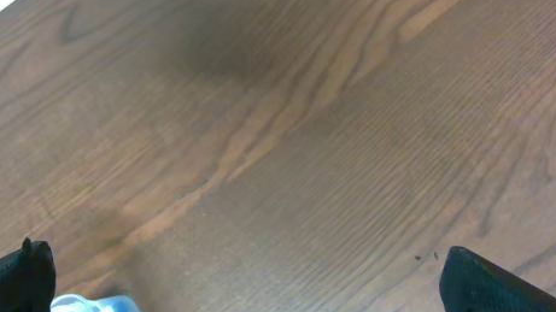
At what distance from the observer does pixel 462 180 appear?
14.51 inches

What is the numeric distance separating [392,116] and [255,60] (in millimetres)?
149

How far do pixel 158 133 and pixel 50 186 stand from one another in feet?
0.424

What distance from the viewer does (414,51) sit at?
1.297 ft

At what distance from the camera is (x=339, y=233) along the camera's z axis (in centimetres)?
36.7

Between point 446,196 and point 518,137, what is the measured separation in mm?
86

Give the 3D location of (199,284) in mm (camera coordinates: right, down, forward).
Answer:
(-74, 120, 367)

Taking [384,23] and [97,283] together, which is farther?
[384,23]

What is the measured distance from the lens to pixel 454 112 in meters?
0.381

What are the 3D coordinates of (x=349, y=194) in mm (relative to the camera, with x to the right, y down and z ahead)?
(65, 35, 373)

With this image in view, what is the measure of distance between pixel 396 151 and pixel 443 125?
50 millimetres

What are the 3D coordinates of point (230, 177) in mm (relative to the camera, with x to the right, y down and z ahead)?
(-47, 21, 384)

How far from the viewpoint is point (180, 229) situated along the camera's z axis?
37.8 cm

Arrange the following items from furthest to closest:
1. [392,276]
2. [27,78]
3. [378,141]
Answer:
[27,78]
[378,141]
[392,276]

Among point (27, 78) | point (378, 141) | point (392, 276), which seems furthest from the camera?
point (27, 78)

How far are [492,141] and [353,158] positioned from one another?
0.126 meters

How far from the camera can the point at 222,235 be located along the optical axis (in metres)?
0.374

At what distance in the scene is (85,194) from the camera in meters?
0.393

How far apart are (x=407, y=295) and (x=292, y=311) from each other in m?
0.100

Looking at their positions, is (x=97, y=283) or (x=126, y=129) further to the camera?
(x=126, y=129)

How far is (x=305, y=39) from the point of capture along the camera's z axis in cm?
40.7

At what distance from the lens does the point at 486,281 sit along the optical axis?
0.276 feet

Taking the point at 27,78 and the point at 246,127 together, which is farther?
the point at 27,78
